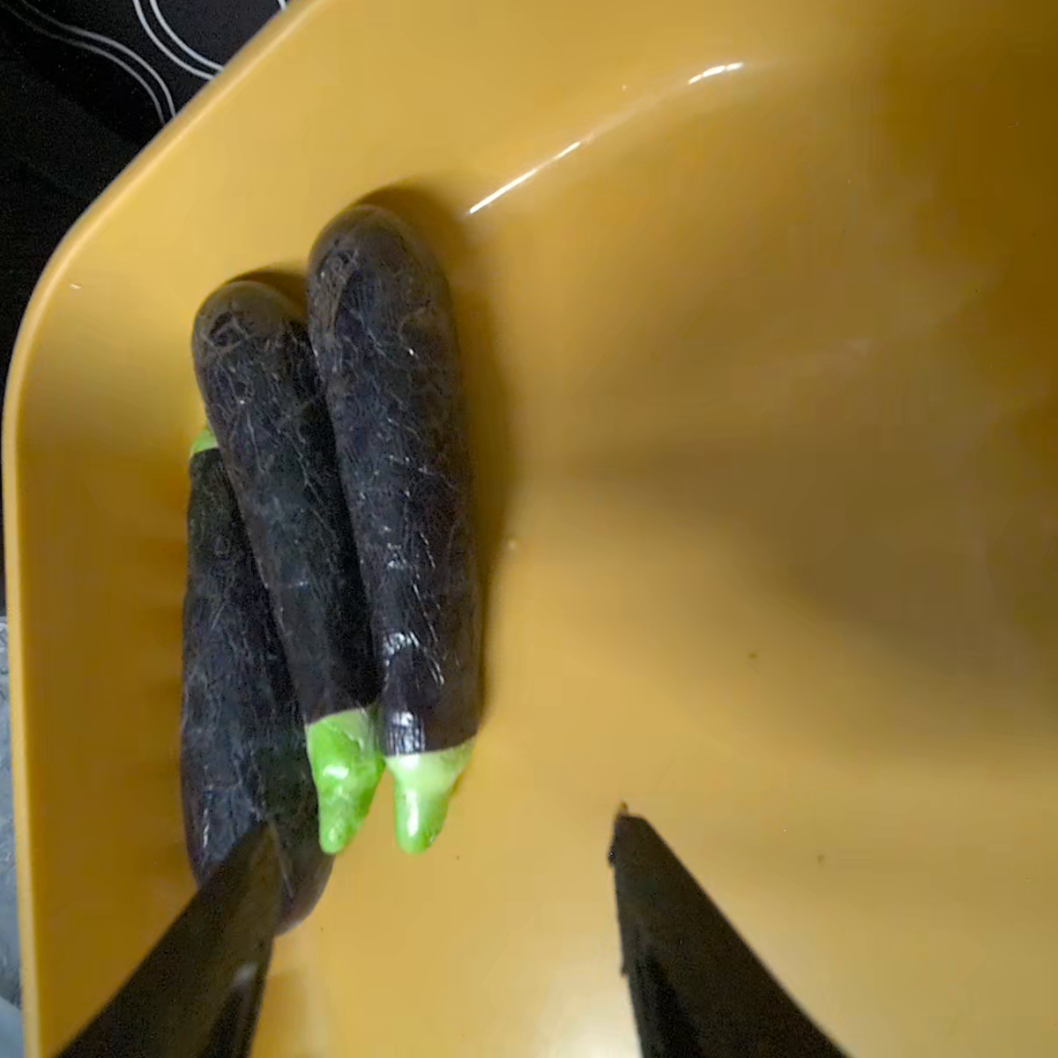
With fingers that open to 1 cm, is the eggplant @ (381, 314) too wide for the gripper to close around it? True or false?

True.

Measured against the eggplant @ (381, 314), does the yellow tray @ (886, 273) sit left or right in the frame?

Right.

